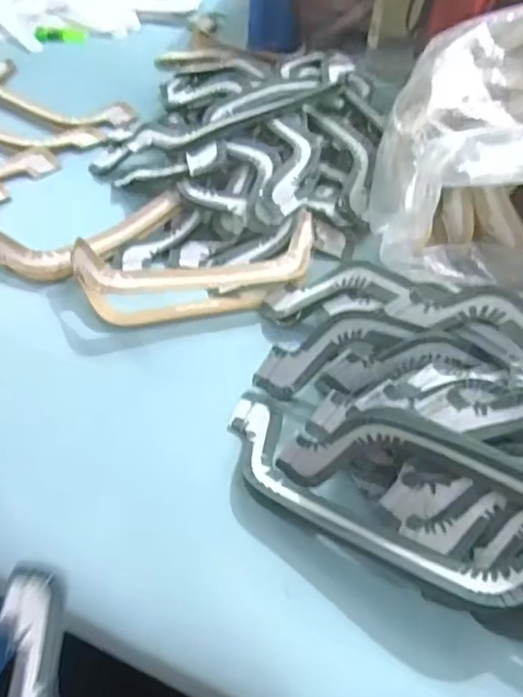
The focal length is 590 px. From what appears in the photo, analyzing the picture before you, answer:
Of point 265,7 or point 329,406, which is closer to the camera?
point 329,406

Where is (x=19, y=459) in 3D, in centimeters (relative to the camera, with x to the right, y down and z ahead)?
(-19.2, 8.8, 44.1)

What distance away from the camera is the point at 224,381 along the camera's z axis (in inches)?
19.65

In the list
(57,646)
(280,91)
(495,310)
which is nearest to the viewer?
(57,646)

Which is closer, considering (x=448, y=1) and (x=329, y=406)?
(x=329, y=406)

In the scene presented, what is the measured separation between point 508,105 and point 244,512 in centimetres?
38.6

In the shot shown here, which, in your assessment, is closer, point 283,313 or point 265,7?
point 283,313

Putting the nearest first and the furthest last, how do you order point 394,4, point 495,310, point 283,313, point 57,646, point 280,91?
point 57,646 < point 495,310 < point 283,313 < point 280,91 < point 394,4

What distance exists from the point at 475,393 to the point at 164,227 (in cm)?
36.0

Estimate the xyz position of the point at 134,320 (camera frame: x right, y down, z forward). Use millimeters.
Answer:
(-120, -24, 551)

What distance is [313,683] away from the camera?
0.347 metres

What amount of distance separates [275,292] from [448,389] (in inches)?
8.11

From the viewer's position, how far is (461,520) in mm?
380

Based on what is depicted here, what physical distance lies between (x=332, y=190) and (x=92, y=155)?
287 millimetres

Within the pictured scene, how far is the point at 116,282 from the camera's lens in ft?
1.690

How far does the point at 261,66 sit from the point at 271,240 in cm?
35.6

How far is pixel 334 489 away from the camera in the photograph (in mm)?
438

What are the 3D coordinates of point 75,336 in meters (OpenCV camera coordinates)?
(-0.172, -0.010, 0.534)

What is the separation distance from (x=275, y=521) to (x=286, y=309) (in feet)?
0.645

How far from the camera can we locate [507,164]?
0.490 metres

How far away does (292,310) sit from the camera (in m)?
0.537

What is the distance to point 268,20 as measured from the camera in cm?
84.8

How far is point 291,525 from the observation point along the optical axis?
0.415m
